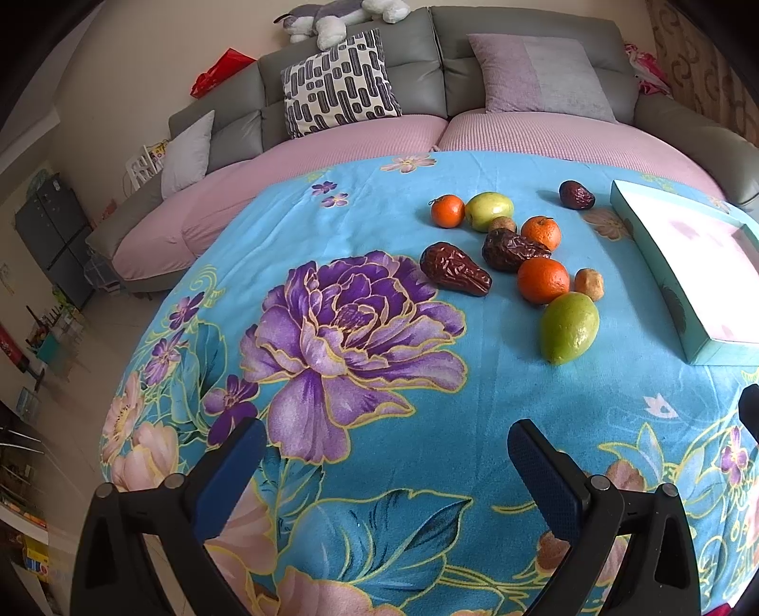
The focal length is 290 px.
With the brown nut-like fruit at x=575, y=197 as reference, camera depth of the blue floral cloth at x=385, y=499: closer.
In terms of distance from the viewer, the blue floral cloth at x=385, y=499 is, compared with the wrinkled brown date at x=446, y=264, closer.
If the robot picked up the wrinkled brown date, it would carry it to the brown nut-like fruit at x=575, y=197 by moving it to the right in the frame.
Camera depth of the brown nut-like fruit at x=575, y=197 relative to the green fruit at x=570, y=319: farther.
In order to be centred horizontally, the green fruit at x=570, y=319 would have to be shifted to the left.
